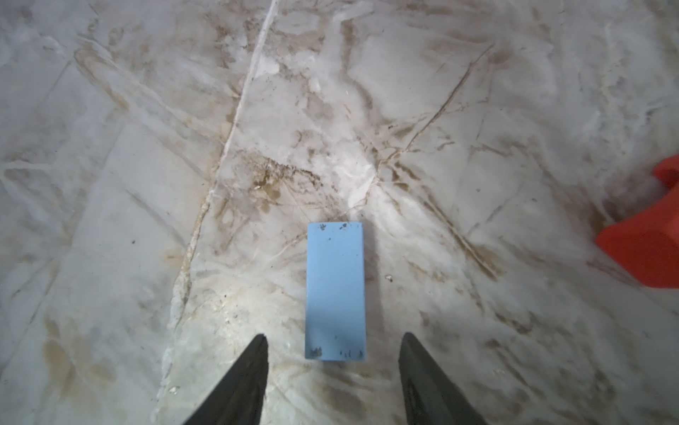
Judging by eye, the light blue bar located at (336, 278) is 117 mm from the camera.
The light blue bar located at (336, 278) is approximately 28 mm in width.
